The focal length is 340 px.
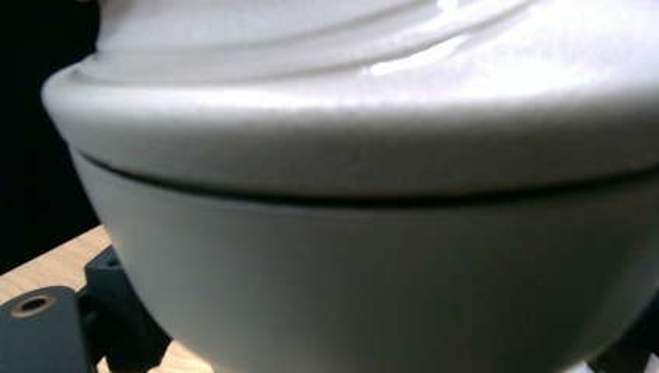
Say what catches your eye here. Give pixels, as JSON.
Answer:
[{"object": "cup", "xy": [373, 193]}]

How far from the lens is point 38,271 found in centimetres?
42.1
